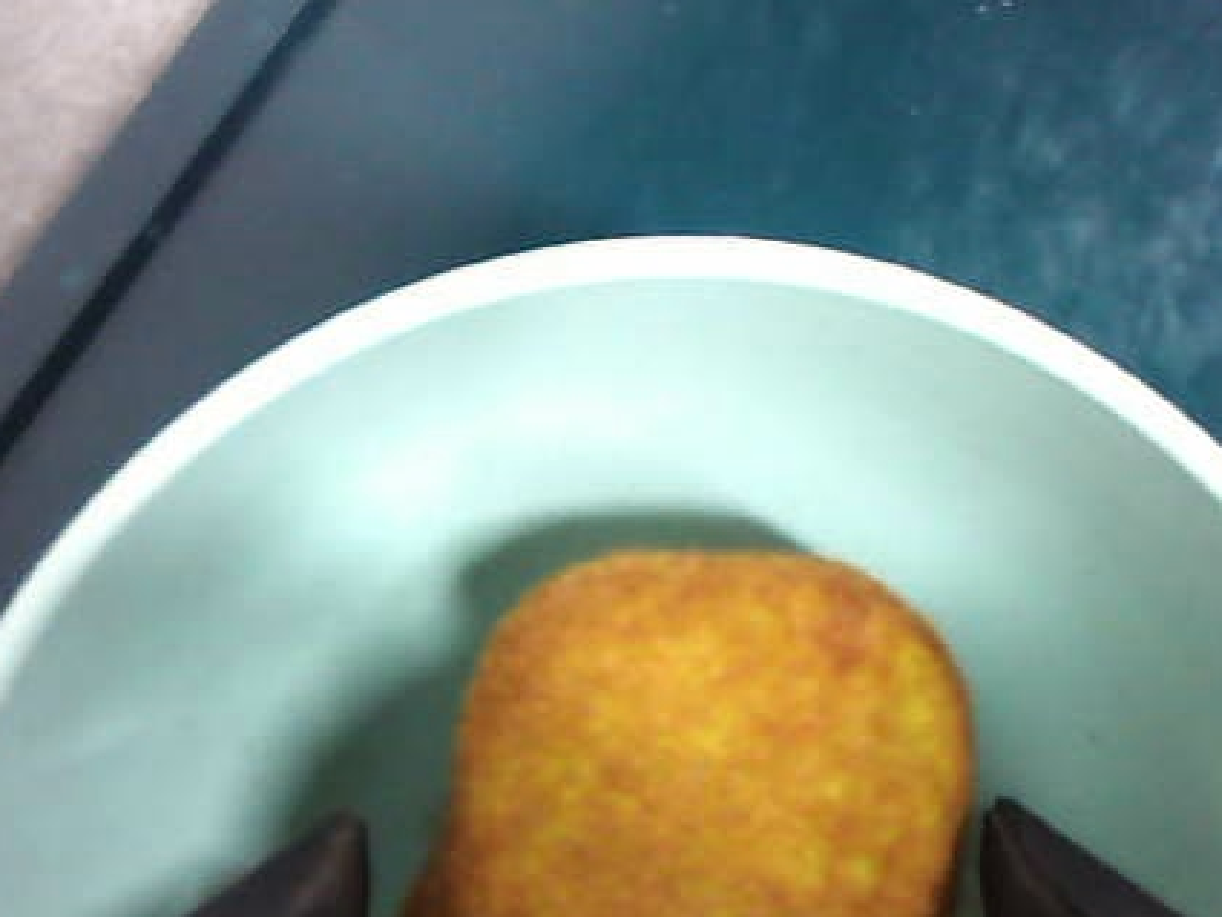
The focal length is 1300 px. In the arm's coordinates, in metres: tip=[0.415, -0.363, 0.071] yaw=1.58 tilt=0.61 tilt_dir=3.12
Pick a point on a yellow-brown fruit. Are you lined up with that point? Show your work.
Yellow-brown fruit: at (674, 906)
Where the gripper would land if lowered straight down: (690, 844)
Error right in the picture ≈ -0.001 m
Error up in the picture ≈ -0.005 m
Picture right, in the arm's axes = (cos(yaw), sin(yaw)) = (cos(1.58), sin(1.58)) = (-0.009, 1.000)
Picture up, in the arm's axes = (-sin(yaw), cos(yaw)) = (-1.000, -0.009)
Move = error right × picture right + error up × picture up = -0.001 × (-0.009, 1.000) + (-0.005) × (-1.000, -0.009) = (0.005, -0.001) m
Goal = tip + move = (0.415, -0.363) + (0.005, -0.001) = (0.420, -0.364) m
Distance to move = √(0.005² + (-0.001)²) = 0.005 m
Lined up (within 0.02 m)? 0.005 < 0.02, so yes
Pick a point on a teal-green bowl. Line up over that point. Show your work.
Teal-green bowl: at (1177, 587)
Where the gripper would land if lowered straight down: (690, 844)
Error right in the picture ≈ 0.045 m
Error up in the picture ≈ 0.024 m
Picture right, in the arm's axes = (cos(yaw), sin(yaw)) = (cos(1.58), sin(1.58)) = (-0.009, 1.000)
Picture up, in the arm's axes = (-sin(yaw), cos(yaw)) = (-1.000, -0.009)
Move = error right × picture right + error up × picture up = 0.045 × (-0.009, 1.000) + 0.024 × (-1.000, -0.009) = (-0.024, 0.045) m
Goal = tip + move = (0.415, -0.363) + (-0.024, 0.045) = (0.391, -0.318) m
Distance to move = √((-0.024)² + 0.045²) = 0.051 m
Lined up before the move (within 0.02 m)? 0.051 ≥ 0.02, so no
